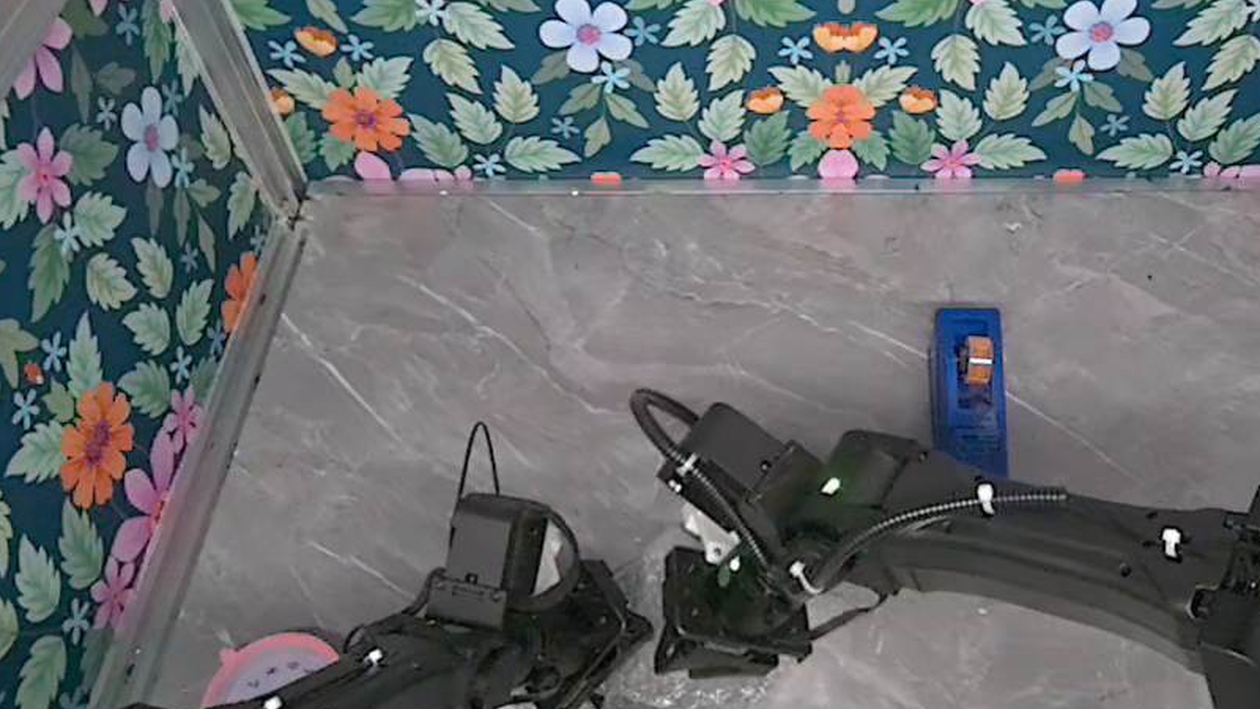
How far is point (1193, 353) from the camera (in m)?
1.092
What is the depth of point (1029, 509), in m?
0.578
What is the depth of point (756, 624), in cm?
73.1
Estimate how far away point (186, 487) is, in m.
1.058
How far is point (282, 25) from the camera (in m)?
1.111
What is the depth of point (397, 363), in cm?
108.9
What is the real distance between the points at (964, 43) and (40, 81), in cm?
79.1
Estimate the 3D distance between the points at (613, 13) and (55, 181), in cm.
48.9
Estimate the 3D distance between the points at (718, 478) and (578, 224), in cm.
57.6
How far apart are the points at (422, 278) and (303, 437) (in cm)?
19.8
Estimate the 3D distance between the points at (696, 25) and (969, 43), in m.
0.267
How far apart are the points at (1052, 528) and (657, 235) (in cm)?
70.0
